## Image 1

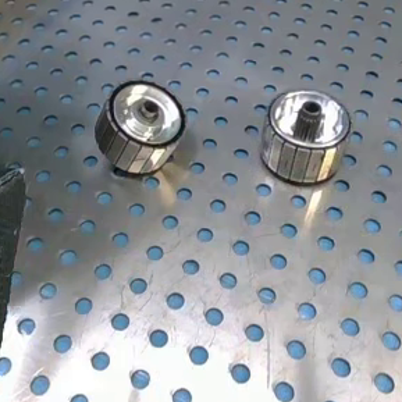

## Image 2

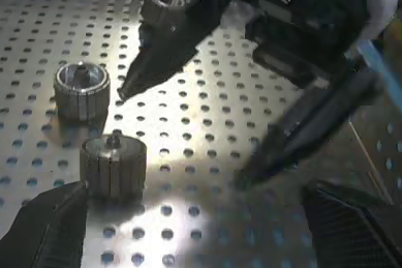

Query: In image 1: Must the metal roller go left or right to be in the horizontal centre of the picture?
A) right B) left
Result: B
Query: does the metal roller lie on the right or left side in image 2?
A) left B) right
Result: A
